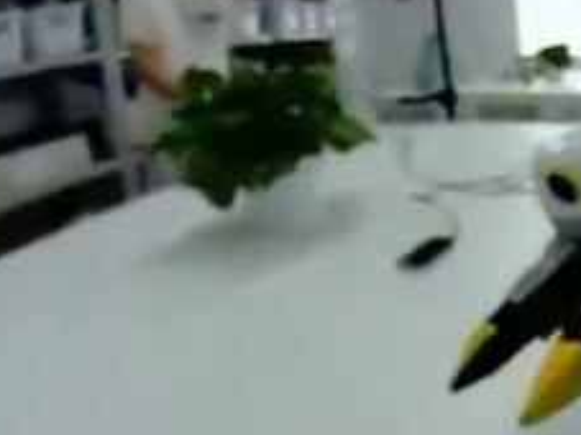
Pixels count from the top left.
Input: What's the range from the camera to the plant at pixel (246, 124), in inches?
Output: Approximately 32.2 inches
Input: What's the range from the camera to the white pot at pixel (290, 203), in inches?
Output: Approximately 36.1 inches
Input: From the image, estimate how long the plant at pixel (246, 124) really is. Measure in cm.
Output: Approximately 28.2 centimetres
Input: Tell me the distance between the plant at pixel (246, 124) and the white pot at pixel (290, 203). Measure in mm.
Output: Approximately 163 millimetres
